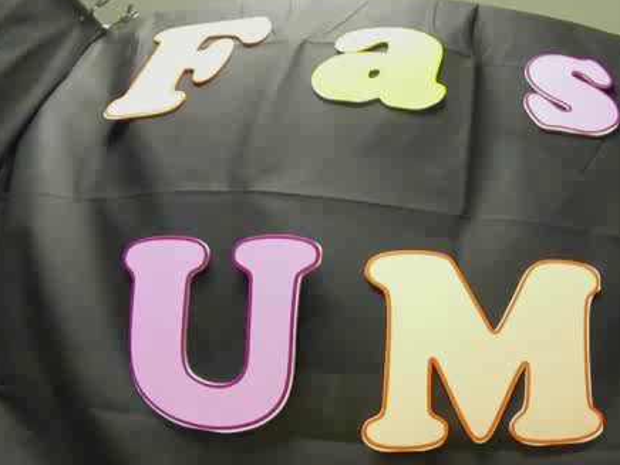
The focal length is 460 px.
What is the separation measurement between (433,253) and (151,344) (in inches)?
16.96

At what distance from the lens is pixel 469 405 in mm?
512

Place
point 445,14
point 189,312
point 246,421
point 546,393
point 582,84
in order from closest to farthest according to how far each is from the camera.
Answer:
point 546,393 < point 246,421 < point 189,312 < point 582,84 < point 445,14

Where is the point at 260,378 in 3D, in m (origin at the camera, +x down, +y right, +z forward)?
(0.215, -0.072, 0.580)

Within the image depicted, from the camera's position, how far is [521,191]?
62.5cm

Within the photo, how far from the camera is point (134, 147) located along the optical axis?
2.570ft

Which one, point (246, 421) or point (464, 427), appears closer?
point (464, 427)

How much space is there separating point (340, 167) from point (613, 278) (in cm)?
43.9

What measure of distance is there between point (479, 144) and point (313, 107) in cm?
27.8

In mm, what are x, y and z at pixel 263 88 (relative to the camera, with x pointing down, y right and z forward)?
(-292, -96, 781)

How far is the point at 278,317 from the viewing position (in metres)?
0.60

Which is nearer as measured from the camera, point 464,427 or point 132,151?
point 464,427

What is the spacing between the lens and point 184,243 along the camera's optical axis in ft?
2.23

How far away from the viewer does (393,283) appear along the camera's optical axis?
593 millimetres

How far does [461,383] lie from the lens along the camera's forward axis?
1.722 ft

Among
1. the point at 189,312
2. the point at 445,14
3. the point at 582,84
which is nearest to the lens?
the point at 189,312

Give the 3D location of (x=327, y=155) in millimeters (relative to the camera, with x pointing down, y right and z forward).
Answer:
(-135, 22, 699)

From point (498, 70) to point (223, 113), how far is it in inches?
19.04

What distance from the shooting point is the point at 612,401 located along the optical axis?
463mm

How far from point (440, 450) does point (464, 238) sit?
331 millimetres

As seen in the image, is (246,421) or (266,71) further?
(266,71)

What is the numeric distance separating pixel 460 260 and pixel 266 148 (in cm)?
36.3

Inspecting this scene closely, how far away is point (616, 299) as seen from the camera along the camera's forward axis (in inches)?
20.31
